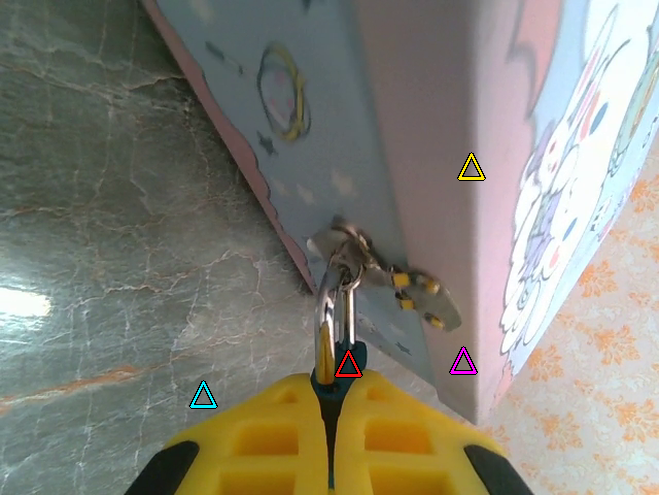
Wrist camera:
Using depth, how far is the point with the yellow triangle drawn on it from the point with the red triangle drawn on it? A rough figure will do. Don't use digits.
five centimetres
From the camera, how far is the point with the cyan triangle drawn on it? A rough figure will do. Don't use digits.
sixteen centimetres
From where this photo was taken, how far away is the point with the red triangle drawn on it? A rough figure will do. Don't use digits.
nine centimetres
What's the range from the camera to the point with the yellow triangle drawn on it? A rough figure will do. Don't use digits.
six centimetres
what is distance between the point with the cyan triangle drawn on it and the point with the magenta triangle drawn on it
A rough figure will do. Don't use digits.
eleven centimetres
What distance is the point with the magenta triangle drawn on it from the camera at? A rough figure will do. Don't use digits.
ten centimetres
